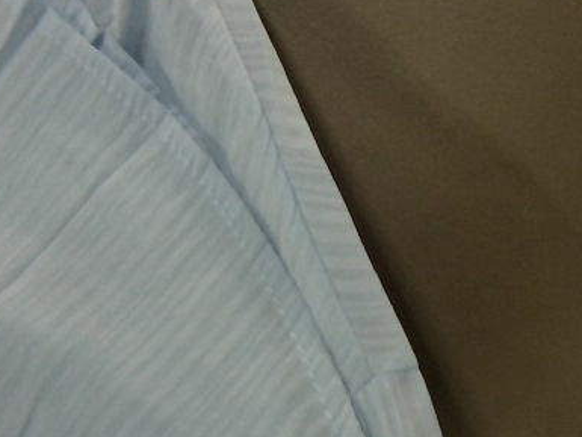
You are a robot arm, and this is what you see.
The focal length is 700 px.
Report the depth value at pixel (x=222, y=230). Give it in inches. 8.7
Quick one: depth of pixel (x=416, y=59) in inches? 8.2
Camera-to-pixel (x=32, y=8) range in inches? 9.5
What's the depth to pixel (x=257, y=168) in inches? 8.6
